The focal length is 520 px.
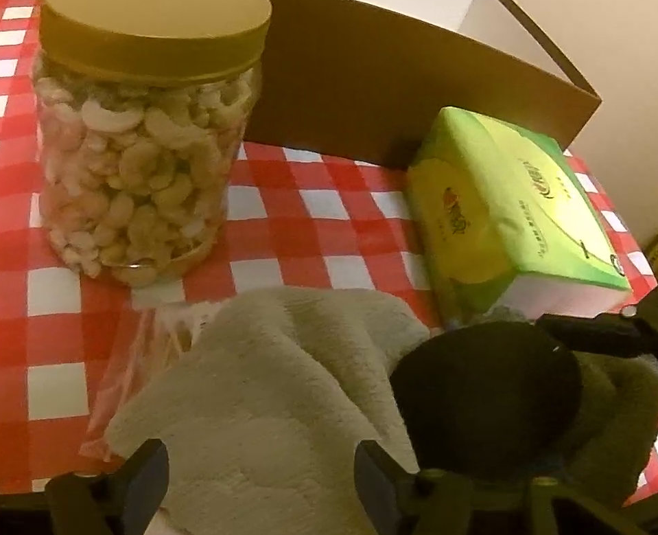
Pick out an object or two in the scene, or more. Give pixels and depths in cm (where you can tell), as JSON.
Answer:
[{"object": "crumpled grey-beige towel", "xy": [277, 400], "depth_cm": 18.6}, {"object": "cashew jar", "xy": [147, 145], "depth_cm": 18.4}, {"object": "clear plastic bag", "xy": [140, 372]}]

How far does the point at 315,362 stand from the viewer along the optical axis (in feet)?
0.654

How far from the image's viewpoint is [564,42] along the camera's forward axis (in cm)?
80.2

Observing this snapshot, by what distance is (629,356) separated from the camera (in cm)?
20.3

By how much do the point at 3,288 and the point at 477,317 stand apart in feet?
0.812

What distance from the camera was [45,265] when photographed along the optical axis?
0.235 metres

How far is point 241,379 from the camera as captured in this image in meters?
0.189

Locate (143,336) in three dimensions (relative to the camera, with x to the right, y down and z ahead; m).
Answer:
(-0.087, 0.031, 0.227)

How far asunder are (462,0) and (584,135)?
2.159ft

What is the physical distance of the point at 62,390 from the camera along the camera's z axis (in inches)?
7.89

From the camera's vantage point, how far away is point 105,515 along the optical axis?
0.254 ft

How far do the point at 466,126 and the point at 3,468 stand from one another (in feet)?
1.001

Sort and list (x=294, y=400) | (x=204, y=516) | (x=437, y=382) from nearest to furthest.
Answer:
(x=204, y=516) → (x=294, y=400) → (x=437, y=382)

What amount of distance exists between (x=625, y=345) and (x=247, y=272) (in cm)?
19.7

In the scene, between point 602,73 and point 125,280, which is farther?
point 602,73

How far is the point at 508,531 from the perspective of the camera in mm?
83

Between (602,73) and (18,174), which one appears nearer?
(18,174)

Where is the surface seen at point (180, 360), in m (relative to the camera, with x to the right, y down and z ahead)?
(-0.059, 0.037, 0.195)
